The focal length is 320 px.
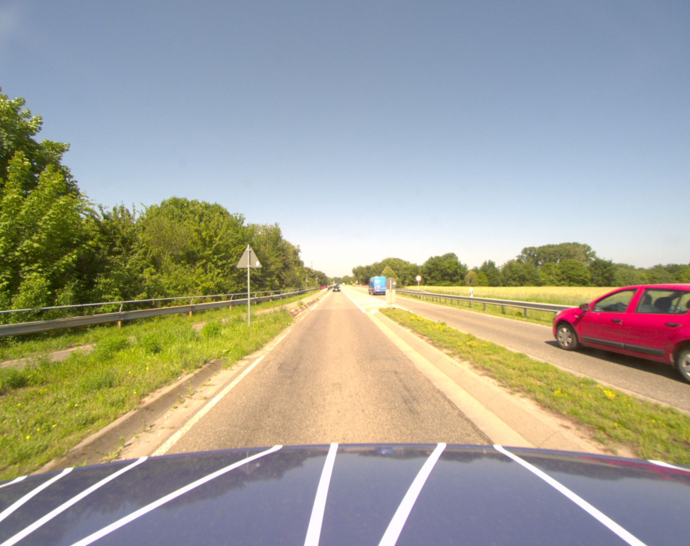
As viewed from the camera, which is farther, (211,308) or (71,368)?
(211,308)

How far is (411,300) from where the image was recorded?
34.9 meters

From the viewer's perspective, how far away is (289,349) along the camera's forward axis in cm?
840

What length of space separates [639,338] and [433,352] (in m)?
3.56

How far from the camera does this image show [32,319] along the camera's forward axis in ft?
29.4

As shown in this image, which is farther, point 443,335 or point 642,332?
point 443,335

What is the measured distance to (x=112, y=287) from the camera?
12.8 meters

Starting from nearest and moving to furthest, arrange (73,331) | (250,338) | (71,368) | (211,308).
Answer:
1. (71,368)
2. (250,338)
3. (73,331)
4. (211,308)

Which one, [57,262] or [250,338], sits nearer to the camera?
[250,338]

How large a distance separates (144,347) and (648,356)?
372 inches

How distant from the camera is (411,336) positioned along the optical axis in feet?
33.0

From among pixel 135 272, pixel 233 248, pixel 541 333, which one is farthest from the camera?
pixel 233 248

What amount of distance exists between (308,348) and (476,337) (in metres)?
5.82

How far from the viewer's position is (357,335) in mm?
11440

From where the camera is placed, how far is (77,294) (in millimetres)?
11505

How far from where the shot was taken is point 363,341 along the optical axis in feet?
33.0

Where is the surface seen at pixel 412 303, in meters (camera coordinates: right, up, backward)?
(6.53, -3.02, -31.11)

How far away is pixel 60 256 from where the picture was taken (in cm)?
1204

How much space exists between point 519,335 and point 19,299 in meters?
15.5

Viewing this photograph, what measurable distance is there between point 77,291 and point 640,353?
16438mm

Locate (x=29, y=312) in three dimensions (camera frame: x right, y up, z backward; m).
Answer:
(-9.26, -1.14, -8.95)

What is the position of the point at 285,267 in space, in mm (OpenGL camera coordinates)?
(-8428, 681, -43953)

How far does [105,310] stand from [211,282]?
31.2 feet
